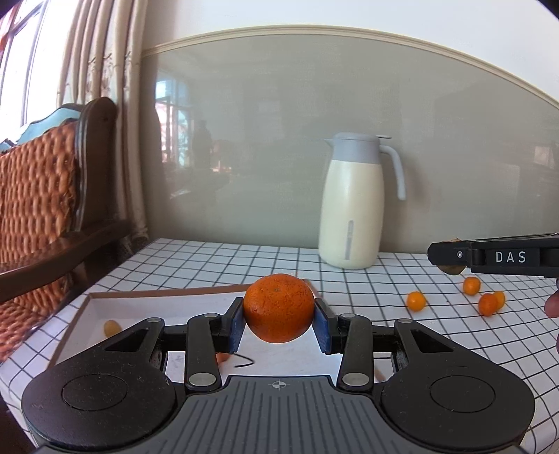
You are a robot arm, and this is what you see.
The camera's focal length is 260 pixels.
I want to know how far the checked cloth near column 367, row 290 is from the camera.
around 17.5 inches
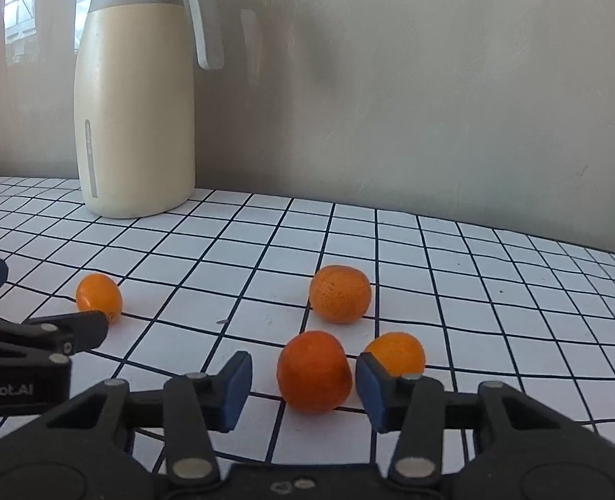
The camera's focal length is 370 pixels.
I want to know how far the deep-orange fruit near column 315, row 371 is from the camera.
around 5.7 inches
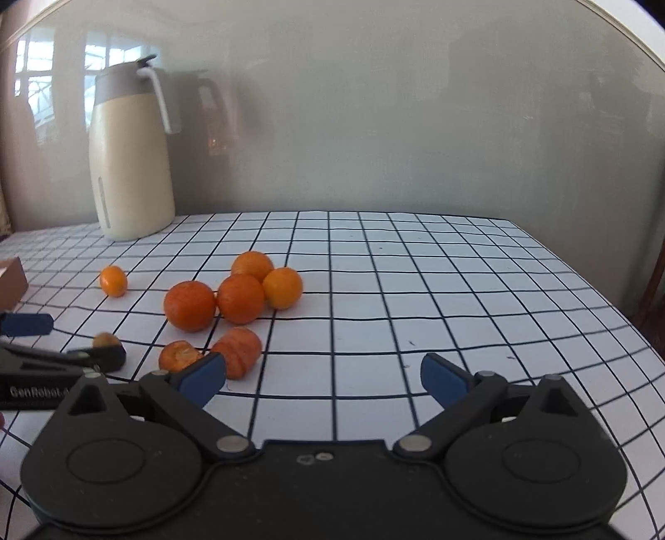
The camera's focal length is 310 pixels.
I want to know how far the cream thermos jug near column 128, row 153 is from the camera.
around 13.5 inches
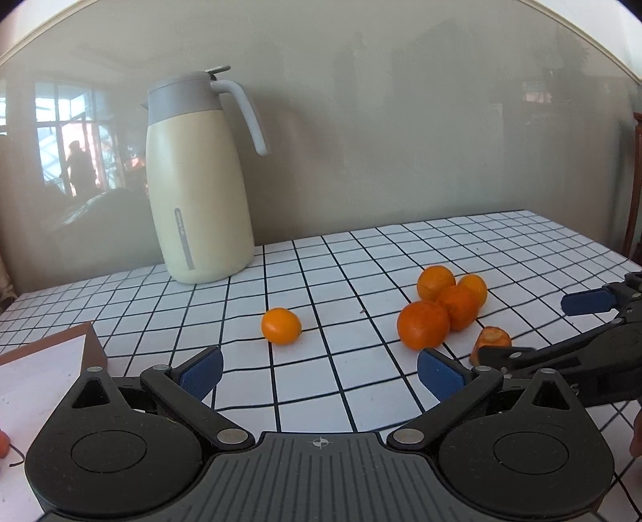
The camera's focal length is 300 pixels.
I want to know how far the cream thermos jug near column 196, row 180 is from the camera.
around 12.5 inches
